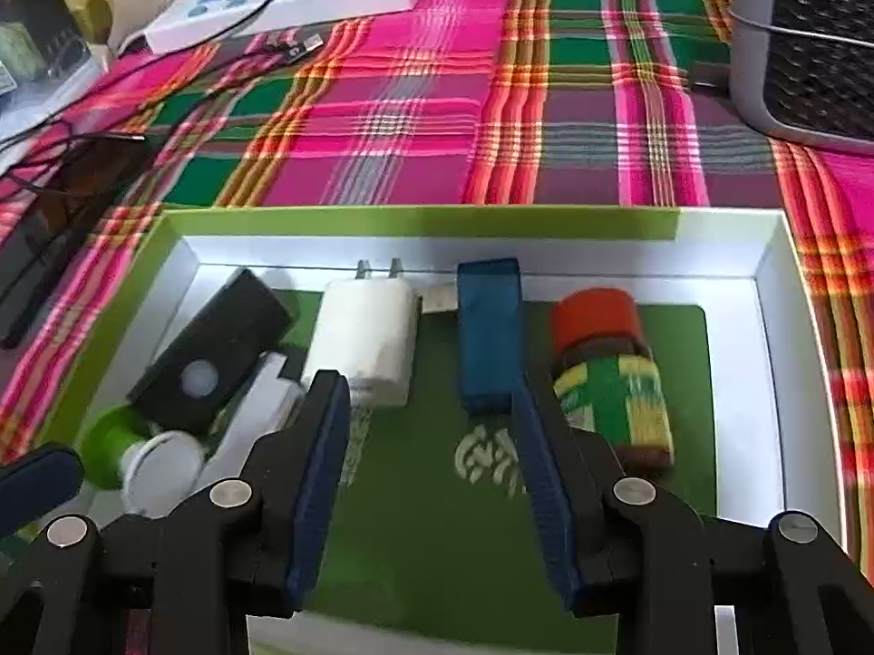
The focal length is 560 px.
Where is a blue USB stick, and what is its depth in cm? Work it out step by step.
Position in the image: (492, 343)
Edge pixels: (459, 337), (523, 336)
Apparent size = √((523 - 459)² + (337 - 336)²) = 64 px
True size ≈ 2.0 cm
Distance from the camera = focal length · true size / apparent size = 560 · 2.0 / 64 = 17.5 cm
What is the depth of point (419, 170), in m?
0.26
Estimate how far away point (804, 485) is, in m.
0.12
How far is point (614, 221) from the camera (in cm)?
17.5
